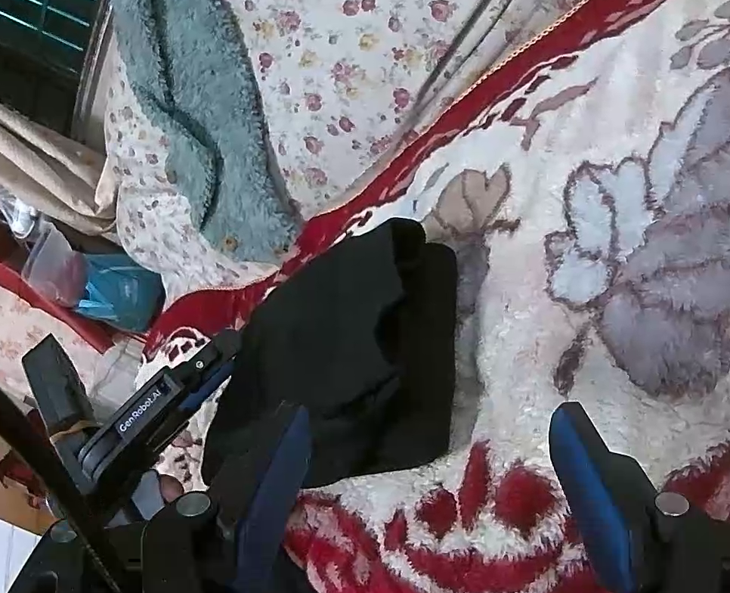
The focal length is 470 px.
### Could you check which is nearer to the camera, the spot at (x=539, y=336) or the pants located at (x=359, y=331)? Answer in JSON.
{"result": "spot at (x=539, y=336)"}

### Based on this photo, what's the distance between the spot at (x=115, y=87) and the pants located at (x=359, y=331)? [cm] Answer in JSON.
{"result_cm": 86.1}

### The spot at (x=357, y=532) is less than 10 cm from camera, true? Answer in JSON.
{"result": false}

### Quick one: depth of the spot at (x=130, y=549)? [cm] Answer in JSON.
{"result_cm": 7.3}

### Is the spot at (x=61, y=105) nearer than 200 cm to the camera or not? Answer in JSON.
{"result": true}

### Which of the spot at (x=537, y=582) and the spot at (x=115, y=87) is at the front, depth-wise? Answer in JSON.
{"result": "spot at (x=537, y=582)"}

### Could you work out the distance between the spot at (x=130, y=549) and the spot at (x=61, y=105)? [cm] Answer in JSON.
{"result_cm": 162.4}

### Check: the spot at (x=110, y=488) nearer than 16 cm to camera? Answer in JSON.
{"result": false}

